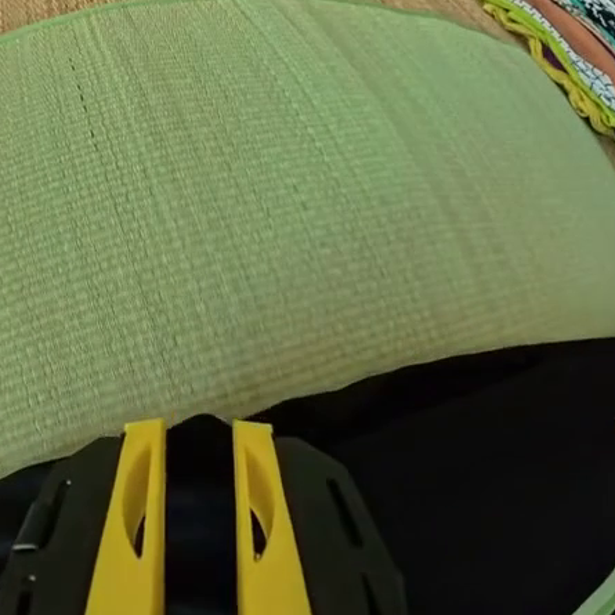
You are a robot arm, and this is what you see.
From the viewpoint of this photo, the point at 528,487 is 11 in away.
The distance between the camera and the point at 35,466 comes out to 7 in.
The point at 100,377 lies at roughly 8 in from the camera.
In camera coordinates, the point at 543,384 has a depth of 12 in.
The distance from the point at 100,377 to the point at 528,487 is 13 in.
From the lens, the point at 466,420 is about 11 in away.
